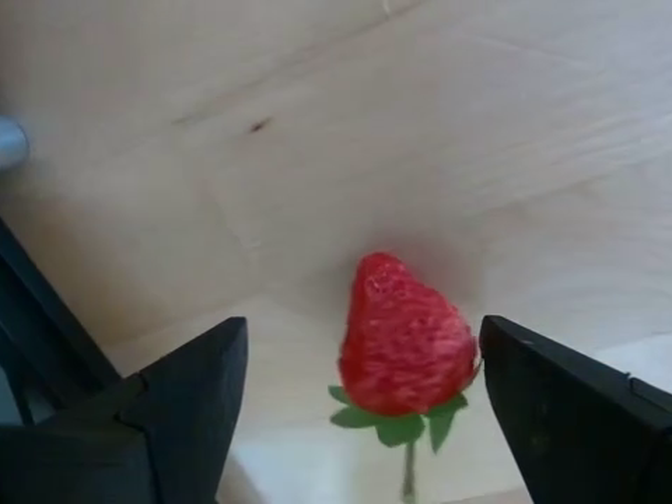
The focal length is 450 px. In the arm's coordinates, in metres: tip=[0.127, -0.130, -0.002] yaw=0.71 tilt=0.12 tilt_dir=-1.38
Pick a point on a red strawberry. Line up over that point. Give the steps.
Red strawberry: pixel (409, 345)
Spot straight below the gripper: (351, 335)
Offset right in the image ~ 0.011 m
Offset up in the image ~ 0.010 m (measured in the arm's xy plane; from this camera angle, the point appears below the landing spot)
Image right, in the arm's axes = (cos(yaw), sin(yaw)) = (cos(0.71), sin(0.71)) = (0.758, 0.652)
Image up, in the arm's axes = (-sin(yaw), cos(yaw)) = (-0.652, 0.758)
Move = offset right * image right + offset up * image up = 0.011 * (0.758, 0.652) + 0.010 * (-0.652, 0.758) = (0.002, 0.015) m
Goal = tip + move = (0.127, -0.130) + (0.002, 0.015) = (0.129, -0.115) m
Distance to move = sqrt(0.002**2 + 0.015**2) = 0.015 m
Lined up before the move (within 0.02 m)? 0.015 < 0.02, so yes
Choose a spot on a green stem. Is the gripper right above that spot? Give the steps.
Green stem: pixel (412, 480)
Spot straight below the gripper: (351, 335)
Offset right in the image ~ 0.022 m
Offset up in the image ~ -0.059 m
Image right, in the arm's axes = (cos(yaw), sin(yaw)) = (cos(0.71), sin(0.71)) = (0.758, 0.652)
Image up, in the arm's axes = (-sin(yaw), cos(yaw)) = (-0.652, 0.758)
Move = offset right * image right + offset up * image up = 0.022 * (0.758, 0.652) + (-0.059) * (-0.652, 0.758) = (0.055, -0.030) m
Goal = tip + move = (0.127, -0.130) + (0.055, -0.030) = (0.182, -0.160) m
Distance to move = sqrt(0.055**2 + (-0.030)**2) = 0.063 m
Lined up (within 0.02 m)? 0.063 >= 0.02, so no
